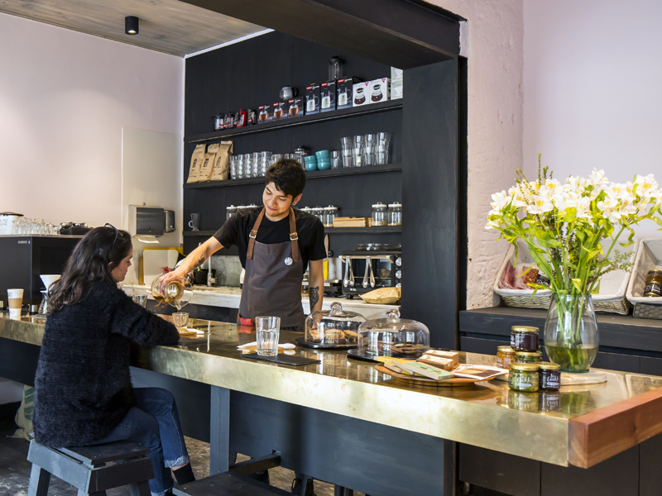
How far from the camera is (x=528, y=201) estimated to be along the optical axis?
73.7 inches

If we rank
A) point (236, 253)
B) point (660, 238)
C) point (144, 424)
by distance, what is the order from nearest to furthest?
point (144, 424), point (660, 238), point (236, 253)

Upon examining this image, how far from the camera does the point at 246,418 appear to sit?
2.45m

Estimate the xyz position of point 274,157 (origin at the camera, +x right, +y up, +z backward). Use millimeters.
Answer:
(-480, 767, -5361)

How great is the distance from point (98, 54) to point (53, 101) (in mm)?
626

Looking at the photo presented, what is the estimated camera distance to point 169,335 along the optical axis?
89.9 inches

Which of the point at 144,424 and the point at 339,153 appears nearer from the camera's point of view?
the point at 144,424

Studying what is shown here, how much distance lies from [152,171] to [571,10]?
398 centimetres

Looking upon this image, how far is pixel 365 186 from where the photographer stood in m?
4.88

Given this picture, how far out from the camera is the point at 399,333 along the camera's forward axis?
6.41 ft

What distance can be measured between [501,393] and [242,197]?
4.56 metres

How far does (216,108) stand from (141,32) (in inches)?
36.5

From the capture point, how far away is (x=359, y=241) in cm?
492

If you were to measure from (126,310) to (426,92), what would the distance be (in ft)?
6.30

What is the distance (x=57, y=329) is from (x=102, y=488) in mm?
592

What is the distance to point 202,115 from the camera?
20.2 ft

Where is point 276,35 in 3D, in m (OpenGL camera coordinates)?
(-0.47, 1.84, -5.50)

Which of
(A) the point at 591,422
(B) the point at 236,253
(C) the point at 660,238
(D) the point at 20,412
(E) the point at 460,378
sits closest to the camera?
(A) the point at 591,422

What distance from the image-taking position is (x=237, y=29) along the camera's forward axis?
5.60 m

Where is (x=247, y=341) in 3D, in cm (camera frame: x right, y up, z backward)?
(-32, -36, -242)

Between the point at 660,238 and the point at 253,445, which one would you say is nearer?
the point at 253,445

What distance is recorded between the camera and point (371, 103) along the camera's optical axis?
455 cm

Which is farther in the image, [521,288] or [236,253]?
[236,253]
